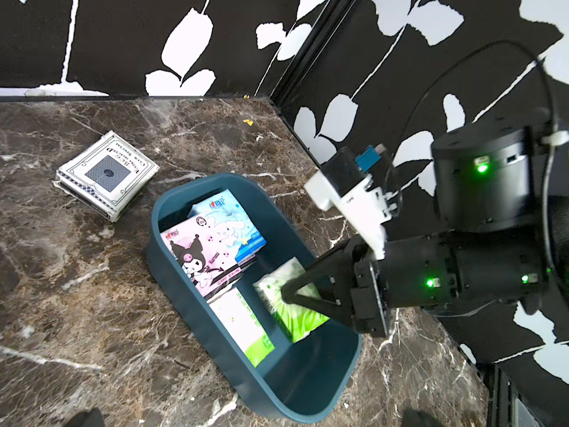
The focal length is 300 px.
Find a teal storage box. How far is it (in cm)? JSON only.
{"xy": [296, 383], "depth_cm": 33.6}
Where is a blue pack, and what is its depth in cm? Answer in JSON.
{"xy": [225, 215], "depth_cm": 32.4}
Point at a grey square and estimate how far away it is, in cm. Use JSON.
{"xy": [108, 173], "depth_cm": 31.5}
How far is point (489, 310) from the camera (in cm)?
61.6
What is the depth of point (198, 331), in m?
0.286
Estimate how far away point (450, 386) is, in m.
0.509
